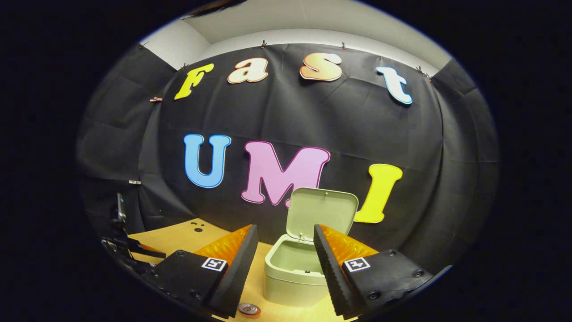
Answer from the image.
The actual distance between the spot at pixel x=225, y=169 and the spot at pixel x=256, y=205 is close to 236 millimeters.
The actual distance between the spot at pixel x=303, y=79 and the spot at pixel x=323, y=159 is close to 415 millimeters.
The actual distance between the spot at pixel x=216, y=146 and the spot at pixel x=252, y=189 is close to 286 millimeters.
